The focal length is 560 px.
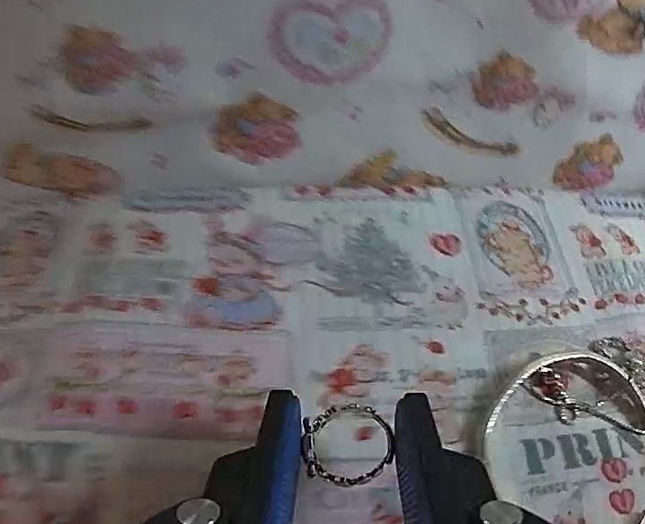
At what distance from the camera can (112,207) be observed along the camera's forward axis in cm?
18.7

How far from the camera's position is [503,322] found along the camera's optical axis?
171 mm

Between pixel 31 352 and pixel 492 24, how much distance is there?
0.172 meters

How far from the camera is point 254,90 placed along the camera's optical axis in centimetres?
16.9

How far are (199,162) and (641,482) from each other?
0.179 meters

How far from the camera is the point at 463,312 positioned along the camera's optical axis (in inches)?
6.78

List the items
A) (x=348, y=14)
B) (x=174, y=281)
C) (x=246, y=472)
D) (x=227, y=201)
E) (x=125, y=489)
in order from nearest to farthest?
(x=246, y=472) → (x=125, y=489) → (x=348, y=14) → (x=174, y=281) → (x=227, y=201)

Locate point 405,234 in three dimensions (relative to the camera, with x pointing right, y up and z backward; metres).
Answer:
(0.029, 0.009, -0.189)

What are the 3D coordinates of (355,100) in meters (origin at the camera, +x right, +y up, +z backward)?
(0.011, 0.052, -0.176)

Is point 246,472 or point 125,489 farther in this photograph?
point 125,489

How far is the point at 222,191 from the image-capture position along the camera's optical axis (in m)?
0.195

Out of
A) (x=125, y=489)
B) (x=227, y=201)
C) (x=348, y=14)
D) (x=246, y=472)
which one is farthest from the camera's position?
(x=227, y=201)

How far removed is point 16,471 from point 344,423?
0.300 feet

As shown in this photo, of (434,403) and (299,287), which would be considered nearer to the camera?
(434,403)

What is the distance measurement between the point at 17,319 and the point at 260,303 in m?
0.079

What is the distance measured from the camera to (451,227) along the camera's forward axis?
19.3 cm

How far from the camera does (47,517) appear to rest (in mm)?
119

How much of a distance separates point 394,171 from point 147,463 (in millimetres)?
132

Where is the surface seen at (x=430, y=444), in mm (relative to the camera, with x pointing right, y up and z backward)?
(20, -35, -100)

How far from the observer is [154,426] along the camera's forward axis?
0.139m

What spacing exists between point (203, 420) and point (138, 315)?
40mm

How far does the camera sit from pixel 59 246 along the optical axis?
176 mm

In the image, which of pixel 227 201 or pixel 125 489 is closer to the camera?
pixel 125 489
